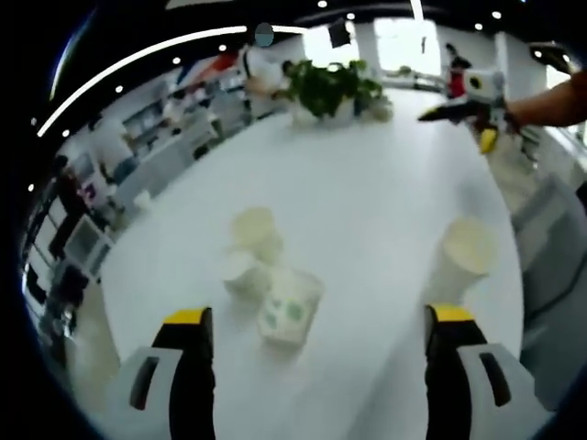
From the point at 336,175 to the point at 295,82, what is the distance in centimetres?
47.7

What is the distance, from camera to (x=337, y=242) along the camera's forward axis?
0.323 metres

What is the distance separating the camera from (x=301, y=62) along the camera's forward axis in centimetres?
59.8

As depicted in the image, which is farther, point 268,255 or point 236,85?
point 236,85

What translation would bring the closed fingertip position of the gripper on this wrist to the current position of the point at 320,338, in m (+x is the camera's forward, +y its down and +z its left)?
(0.094, 0.093, -0.012)

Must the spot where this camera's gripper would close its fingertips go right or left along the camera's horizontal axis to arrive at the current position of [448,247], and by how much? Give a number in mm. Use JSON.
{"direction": "right", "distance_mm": 137}

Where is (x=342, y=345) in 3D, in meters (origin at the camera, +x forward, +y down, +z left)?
(0.207, 0.148, -0.036)

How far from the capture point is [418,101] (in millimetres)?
1012

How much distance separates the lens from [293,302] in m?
0.205

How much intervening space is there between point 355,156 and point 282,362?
0.515 metres

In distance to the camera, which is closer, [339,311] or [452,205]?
[339,311]

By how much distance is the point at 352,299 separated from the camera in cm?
24.9

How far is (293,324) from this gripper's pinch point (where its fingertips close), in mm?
95

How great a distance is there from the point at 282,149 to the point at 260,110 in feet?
3.016

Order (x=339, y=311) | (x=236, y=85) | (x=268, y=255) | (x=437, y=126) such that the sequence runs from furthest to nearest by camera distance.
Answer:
1. (x=236, y=85)
2. (x=437, y=126)
3. (x=268, y=255)
4. (x=339, y=311)

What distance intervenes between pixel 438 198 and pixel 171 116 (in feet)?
13.305

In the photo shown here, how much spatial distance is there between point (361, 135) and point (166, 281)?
73.4 cm

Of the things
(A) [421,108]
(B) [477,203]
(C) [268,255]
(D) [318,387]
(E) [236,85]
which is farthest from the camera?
(E) [236,85]

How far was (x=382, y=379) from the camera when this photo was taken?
0.537ft

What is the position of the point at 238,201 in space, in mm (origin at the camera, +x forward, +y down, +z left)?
(473, -62, 194)

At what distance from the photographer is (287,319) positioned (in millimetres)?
195

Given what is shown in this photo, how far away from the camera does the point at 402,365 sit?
17.0 centimetres

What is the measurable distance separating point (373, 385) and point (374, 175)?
418mm

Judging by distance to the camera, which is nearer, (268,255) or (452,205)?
(268,255)

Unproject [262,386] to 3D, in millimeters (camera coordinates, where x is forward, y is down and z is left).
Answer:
(179, 204, 64)

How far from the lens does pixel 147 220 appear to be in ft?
1.822

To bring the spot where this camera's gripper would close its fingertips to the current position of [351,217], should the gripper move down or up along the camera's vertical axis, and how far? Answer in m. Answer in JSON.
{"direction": "up", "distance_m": 0.065}
